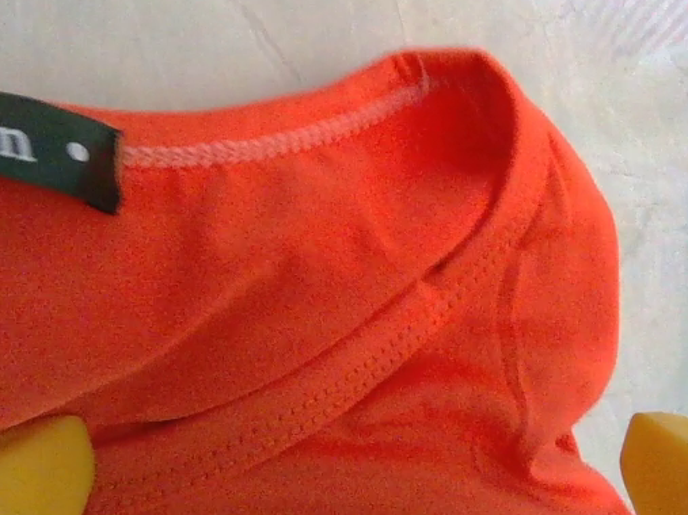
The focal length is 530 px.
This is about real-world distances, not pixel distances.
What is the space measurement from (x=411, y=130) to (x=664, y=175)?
0.154 m

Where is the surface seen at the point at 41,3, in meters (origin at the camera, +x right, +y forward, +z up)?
(-0.056, 0.096, 0.047)

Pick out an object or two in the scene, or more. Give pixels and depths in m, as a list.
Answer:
- dark green neck label [19,149]: 0.089 m

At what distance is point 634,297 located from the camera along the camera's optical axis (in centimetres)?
21.9

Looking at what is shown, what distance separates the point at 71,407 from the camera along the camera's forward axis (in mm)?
95

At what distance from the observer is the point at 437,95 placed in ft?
0.479

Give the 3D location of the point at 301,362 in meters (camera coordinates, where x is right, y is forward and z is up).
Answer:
(-0.009, 0.117, -0.023)

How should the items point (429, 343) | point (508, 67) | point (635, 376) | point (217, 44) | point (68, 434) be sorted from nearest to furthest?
point (68, 434), point (217, 44), point (429, 343), point (508, 67), point (635, 376)

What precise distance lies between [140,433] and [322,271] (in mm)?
49

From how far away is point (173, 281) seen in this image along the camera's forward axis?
0.341ft

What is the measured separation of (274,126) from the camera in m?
0.120

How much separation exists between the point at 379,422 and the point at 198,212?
0.067 meters

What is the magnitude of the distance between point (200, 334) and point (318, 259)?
1.20 inches

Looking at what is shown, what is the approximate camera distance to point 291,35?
125 millimetres

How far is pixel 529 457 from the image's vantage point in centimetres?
15.0

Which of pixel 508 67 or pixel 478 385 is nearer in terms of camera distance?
pixel 478 385

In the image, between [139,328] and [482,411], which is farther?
[482,411]

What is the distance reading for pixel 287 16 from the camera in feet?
0.410
